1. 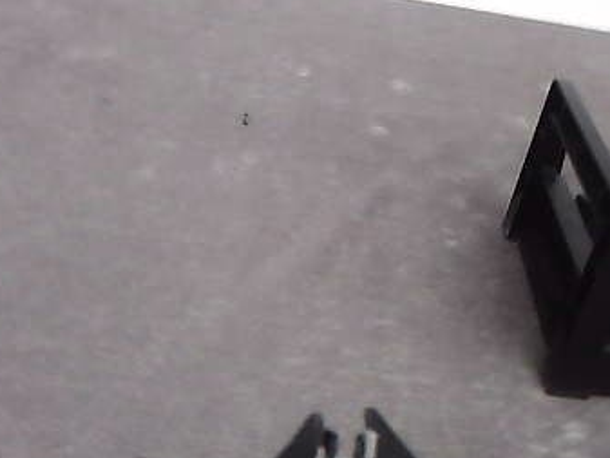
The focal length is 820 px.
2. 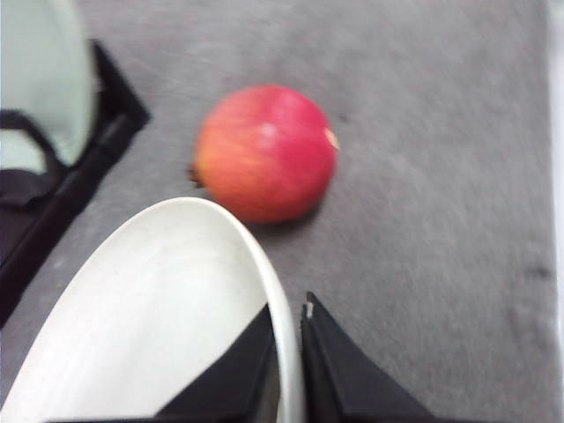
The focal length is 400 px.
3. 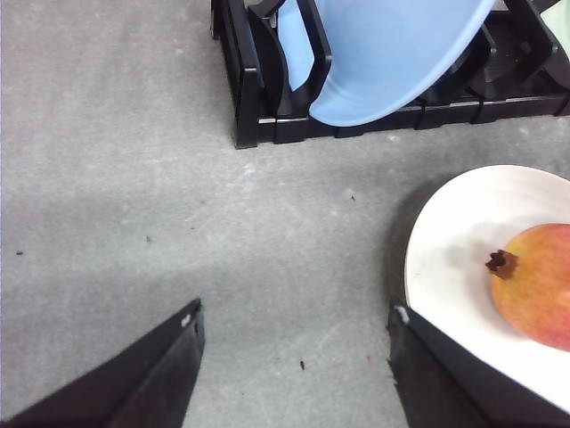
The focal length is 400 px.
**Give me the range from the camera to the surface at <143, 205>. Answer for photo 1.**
About 374 mm

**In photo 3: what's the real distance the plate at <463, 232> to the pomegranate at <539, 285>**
About 80 mm

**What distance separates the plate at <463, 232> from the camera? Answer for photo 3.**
About 305 mm

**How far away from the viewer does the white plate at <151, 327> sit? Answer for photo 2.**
About 207 mm

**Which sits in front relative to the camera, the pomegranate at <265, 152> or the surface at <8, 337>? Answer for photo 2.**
The pomegranate at <265, 152>

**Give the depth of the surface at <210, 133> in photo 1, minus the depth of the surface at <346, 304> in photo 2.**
234 mm

